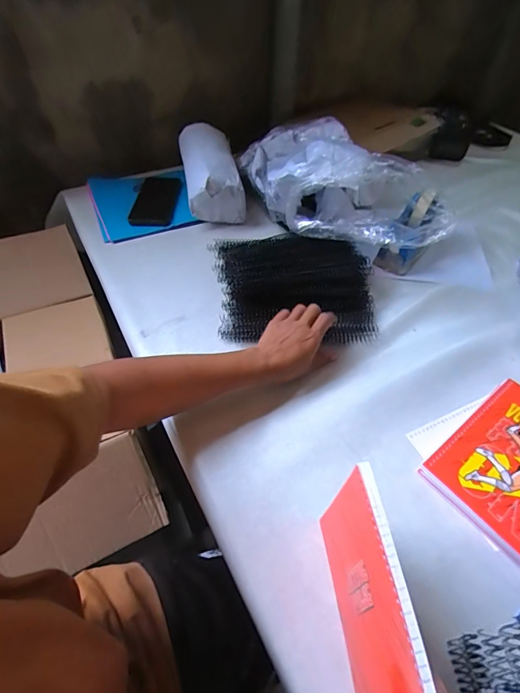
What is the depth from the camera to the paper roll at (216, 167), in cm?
77.6
